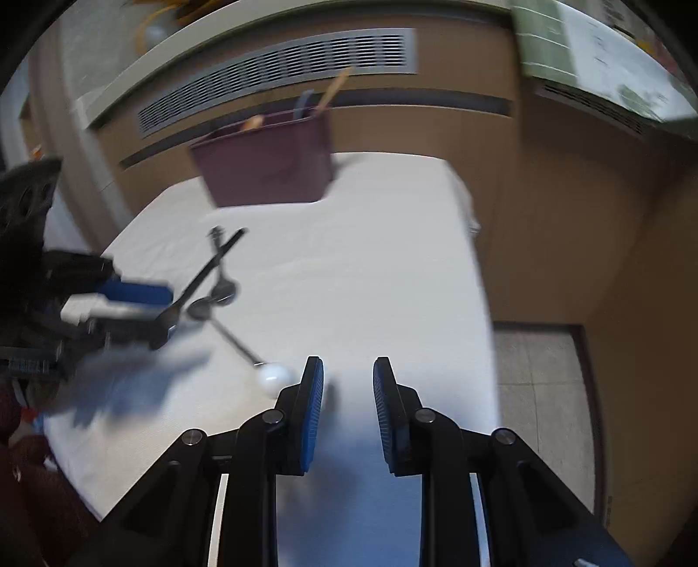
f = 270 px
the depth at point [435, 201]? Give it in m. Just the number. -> 0.281
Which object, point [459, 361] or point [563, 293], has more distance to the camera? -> point [563, 293]
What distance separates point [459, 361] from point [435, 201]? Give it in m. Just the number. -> 0.196
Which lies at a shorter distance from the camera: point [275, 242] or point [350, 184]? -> point [275, 242]
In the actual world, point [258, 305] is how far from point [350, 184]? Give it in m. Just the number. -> 0.210
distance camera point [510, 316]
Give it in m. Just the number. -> 0.621
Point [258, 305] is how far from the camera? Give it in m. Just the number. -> 0.207
